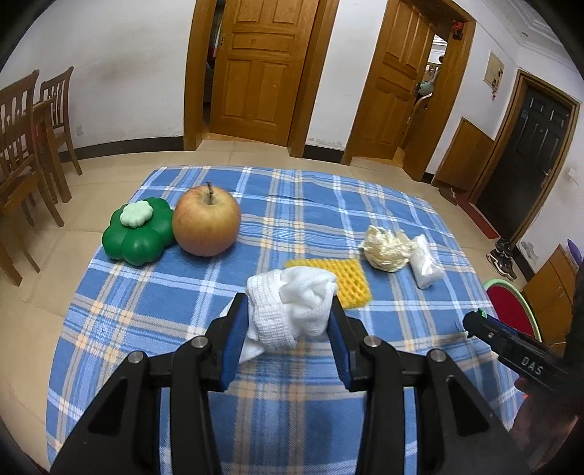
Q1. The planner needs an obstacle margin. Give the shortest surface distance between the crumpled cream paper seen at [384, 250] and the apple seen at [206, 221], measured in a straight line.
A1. ~5 in.

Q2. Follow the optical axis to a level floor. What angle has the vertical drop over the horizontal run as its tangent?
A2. ~42 deg.

